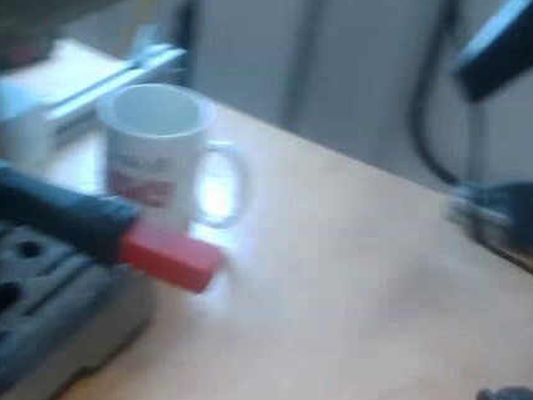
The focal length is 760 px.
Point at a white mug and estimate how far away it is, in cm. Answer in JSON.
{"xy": [156, 122], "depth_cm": 61.1}
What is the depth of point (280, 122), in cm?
153.5
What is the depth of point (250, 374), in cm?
50.3
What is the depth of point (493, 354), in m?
0.539
